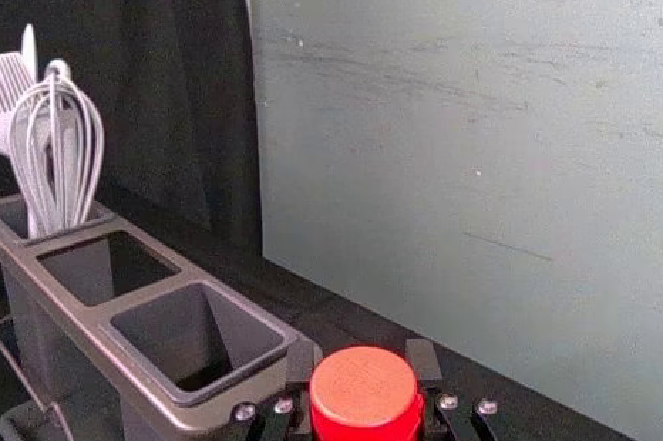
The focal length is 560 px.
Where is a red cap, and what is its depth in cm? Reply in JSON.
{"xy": [366, 399], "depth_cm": 13.2}
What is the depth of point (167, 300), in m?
0.238
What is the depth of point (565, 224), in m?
0.683
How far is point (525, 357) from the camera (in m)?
0.764
